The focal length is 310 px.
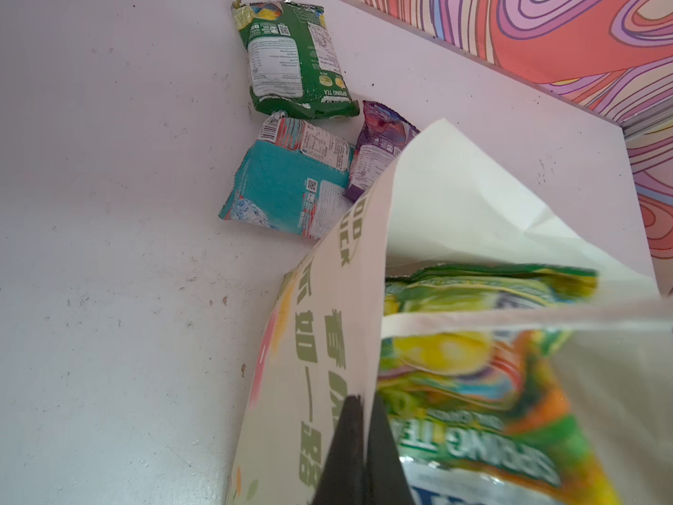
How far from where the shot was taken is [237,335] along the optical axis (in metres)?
0.312

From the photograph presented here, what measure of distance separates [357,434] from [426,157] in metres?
0.087

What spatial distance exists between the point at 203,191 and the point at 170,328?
4.98 inches

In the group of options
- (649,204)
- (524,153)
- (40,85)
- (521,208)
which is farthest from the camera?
(649,204)

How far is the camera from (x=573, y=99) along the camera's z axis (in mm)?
647

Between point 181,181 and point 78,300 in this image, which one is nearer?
point 78,300

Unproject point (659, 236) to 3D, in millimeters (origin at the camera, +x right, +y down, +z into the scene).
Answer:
(711, -33, 647)

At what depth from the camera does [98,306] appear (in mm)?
280

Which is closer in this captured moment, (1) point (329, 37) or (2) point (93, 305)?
(2) point (93, 305)

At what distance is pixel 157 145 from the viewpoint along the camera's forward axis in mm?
320

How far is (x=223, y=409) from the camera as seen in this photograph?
29.8cm

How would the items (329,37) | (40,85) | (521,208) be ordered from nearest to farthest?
(521,208) → (40,85) → (329,37)

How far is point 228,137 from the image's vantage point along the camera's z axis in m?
0.347

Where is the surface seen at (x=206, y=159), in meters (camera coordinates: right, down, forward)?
(-0.135, -0.092, 0.334)

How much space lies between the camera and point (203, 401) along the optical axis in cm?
29.3

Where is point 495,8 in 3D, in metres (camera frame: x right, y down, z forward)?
(0.260, -0.372, 0.479)

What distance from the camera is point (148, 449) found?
0.274m

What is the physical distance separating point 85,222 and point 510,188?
1.091ft

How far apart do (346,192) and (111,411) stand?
0.274 m

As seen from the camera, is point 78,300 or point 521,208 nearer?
point 521,208

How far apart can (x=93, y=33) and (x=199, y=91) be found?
0.342 feet

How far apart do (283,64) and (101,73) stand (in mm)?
176

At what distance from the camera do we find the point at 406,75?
46.3 cm
